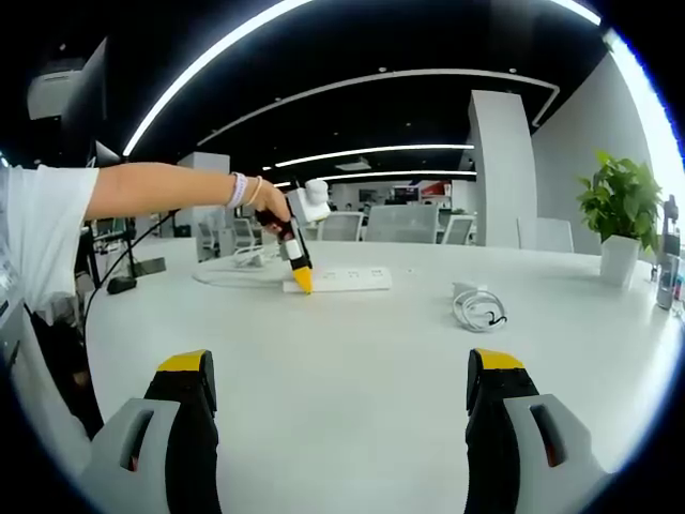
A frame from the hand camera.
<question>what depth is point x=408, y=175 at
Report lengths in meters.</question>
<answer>4.51 metres.</answer>
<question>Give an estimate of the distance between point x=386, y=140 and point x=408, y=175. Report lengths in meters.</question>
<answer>0.90 metres.</answer>
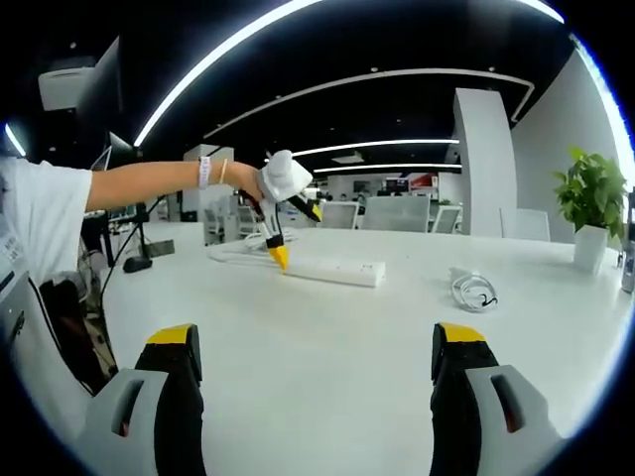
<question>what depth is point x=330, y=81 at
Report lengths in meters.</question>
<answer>2.38 metres.</answer>
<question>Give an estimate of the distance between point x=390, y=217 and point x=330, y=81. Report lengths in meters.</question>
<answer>2.39 metres.</answer>
